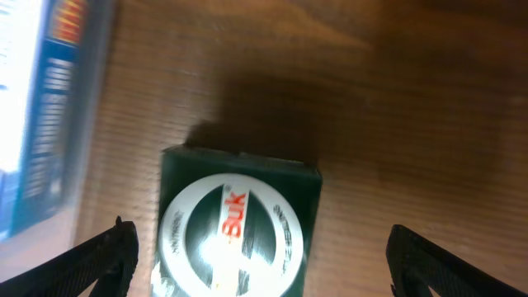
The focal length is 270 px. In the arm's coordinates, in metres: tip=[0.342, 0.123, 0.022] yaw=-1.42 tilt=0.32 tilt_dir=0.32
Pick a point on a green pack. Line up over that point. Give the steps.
Green pack: pixel (239, 199)
Spot straight below the gripper: (262, 235)
Error right in the image ≈ -0.009 m
Error up in the image ≈ 0.015 m
Image right, in the arm's axes = (cos(yaw), sin(yaw)) = (cos(-1.42), sin(-1.42)) = (0.150, -0.989)
Image up, in the arm's axes = (-sin(yaw), cos(yaw)) = (0.989, 0.150)
Move = error right * image right + error up * image up = -0.009 * (0.150, -0.989) + 0.015 * (0.989, 0.150) = (0.013, 0.011) m
New position = tip + move = (0.342, 0.123) + (0.013, 0.011) = (0.355, 0.134) m
Length of the move = sqrt(0.013^2 + 0.011^2) = 0.017 m
Lined up to begin with (within 0.02 m)? 0.017 < 0.02, so yes
